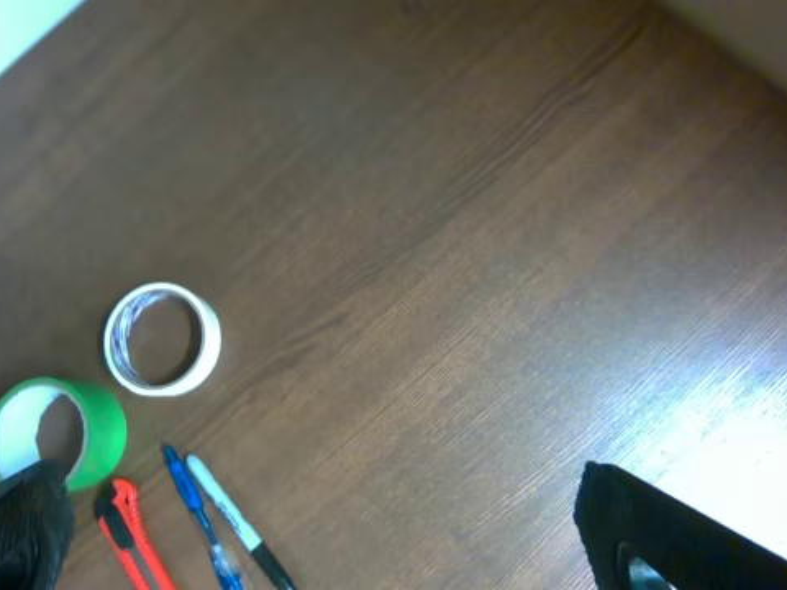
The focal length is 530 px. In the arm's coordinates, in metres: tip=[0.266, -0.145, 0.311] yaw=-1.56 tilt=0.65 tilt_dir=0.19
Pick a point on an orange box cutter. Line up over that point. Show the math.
Orange box cutter: pixel (115, 507)
Going straight down, the gripper lands at: (384, 427)
Gap right in the image ≈ -0.212 m
Gap up in the image ≈ -0.065 m
Image right, in the arm's axes = (cos(yaw), sin(yaw)) = (cos(-1.56), sin(-1.56)) = (0.011, -1.000)
Image up, in the arm's axes = (-sin(yaw), cos(yaw)) = (1.000, 0.011)
Move = gap right · image right + gap up · image up = -0.212 · (0.011, -1.000) + (-0.065) · (1.000, 0.011) = (-0.067, 0.211) m
Target = tip + move = (0.266, -0.145) + (-0.067, 0.211) = (0.199, 0.066) m
Distance to move = √((-0.067)² + 0.211²) = 0.221 m
Lined up before the move (within 0.02 m)? 0.221 ≥ 0.02, so no
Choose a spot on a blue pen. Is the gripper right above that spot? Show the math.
Blue pen: pixel (186, 489)
Going straight down, the gripper lands at: (384, 427)
Gap right in the image ≈ -0.154 m
Gap up in the image ≈ -0.049 m
Image right, in the arm's axes = (cos(yaw), sin(yaw)) = (cos(-1.56), sin(-1.56)) = (0.011, -1.000)
Image up, in the arm's axes = (-sin(yaw), cos(yaw)) = (1.000, 0.011)
Move = gap right · image right + gap up · image up = -0.154 · (0.011, -1.000) + (-0.049) · (1.000, 0.011) = (-0.051, 0.153) m
Target = tip + move = (0.266, -0.145) + (-0.051, 0.153) = (0.215, 0.008) m
Distance to move = √((-0.051)² + 0.153²) = 0.161 m
Lined up (within 0.02 m)? 0.161 ≥ 0.02, so no
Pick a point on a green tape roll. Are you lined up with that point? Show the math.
Green tape roll: pixel (10, 444)
Going straight down, the gripper lands at: (384, 427)
Gap right in the image ≈ -0.291 m
Gap up in the image ≈ -0.018 m
Image right, in the arm's axes = (cos(yaw), sin(yaw)) = (cos(-1.56), sin(-1.56)) = (0.011, -1.000)
Image up, in the arm's axes = (-sin(yaw), cos(yaw)) = (1.000, 0.011)
Move = gap right · image right + gap up · image up = -0.291 · (0.011, -1.000) + (-0.018) · (1.000, 0.011) = (-0.021, 0.291) m
Target = tip + move = (0.266, -0.145) + (-0.021, 0.291) = (0.245, 0.146) m
Distance to move = √((-0.021)² + 0.291²) = 0.292 m
Lined up (within 0.02 m)? 0.292 ≥ 0.02, so no
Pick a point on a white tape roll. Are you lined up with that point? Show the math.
White tape roll: pixel (156, 292)
Going straight down, the gripper lands at: (384, 427)
Gap right in the image ≈ -0.186 m
Gap up in the image ≈ 0.106 m
Image right, in the arm's axes = (cos(yaw), sin(yaw)) = (cos(-1.56), sin(-1.56)) = (0.011, -1.000)
Image up, in the arm's axes = (-sin(yaw), cos(yaw)) = (1.000, 0.011)
Move = gap right · image right + gap up · image up = -0.186 · (0.011, -1.000) + 0.106 · (1.000, 0.011) = (0.104, 0.187) m
Target = tip + move = (0.266, -0.145) + (0.104, 0.187) = (0.370, 0.042) m
Distance to move = √(0.104² + 0.187²) = 0.214 m
Lined up (within 0.02 m)? 0.214 ≥ 0.02, so no
